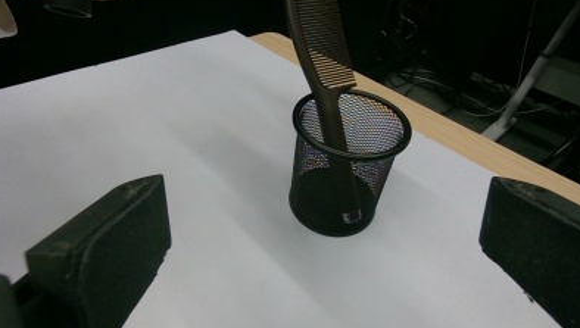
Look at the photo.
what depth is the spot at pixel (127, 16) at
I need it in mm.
760
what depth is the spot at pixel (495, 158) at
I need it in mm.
409
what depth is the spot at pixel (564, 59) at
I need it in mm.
1274
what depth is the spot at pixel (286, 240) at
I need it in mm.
276
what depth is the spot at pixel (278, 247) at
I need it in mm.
270
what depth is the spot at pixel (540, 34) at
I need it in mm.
1417
